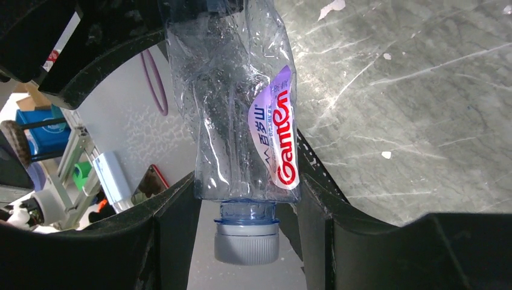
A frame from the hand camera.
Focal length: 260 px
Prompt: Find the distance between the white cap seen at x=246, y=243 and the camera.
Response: about 11.6 centimeters

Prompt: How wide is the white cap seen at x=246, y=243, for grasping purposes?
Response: about 1.7 centimeters

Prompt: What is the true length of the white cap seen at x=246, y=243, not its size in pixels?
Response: about 3.0 centimeters

